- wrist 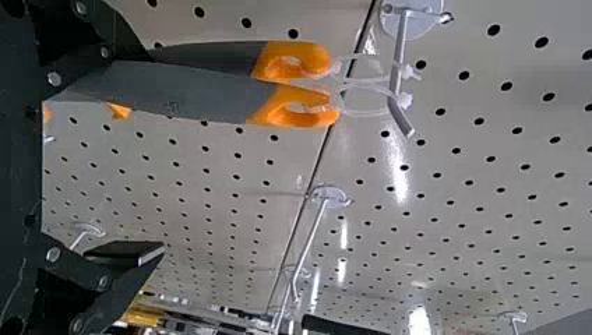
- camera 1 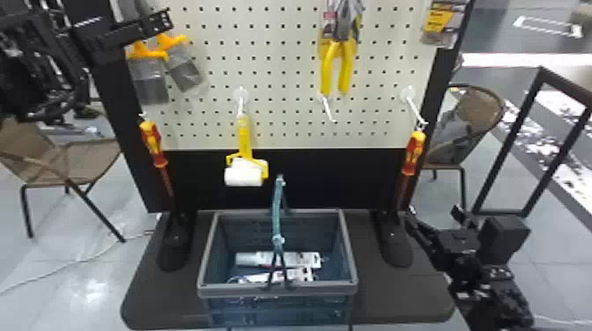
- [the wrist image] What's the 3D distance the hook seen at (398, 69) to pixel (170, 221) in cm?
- My estimate is 32.4 cm.
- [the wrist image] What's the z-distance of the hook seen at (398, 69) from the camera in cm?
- Roughly 12.8 cm.
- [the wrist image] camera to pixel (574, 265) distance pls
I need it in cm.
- Approximately 32.6 cm.
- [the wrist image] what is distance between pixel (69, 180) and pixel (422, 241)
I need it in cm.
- It's about 39.1 cm.
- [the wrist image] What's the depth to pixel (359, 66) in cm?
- Its depth is about 19.4 cm.
